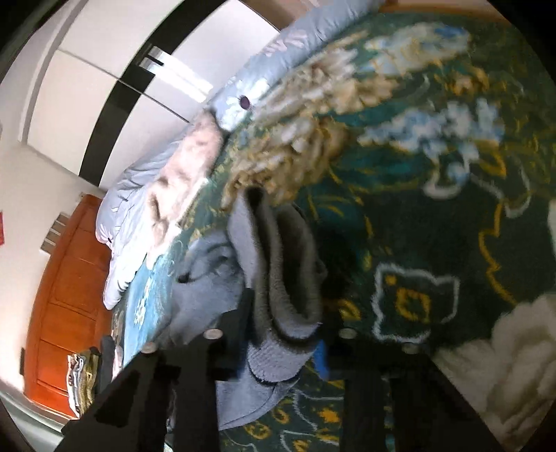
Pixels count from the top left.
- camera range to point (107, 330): 0.92 m.
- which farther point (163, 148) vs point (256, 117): Point (163, 148).
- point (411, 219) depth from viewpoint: 0.11 m.
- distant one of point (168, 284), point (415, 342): Point (168, 284).
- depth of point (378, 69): 0.19 m.
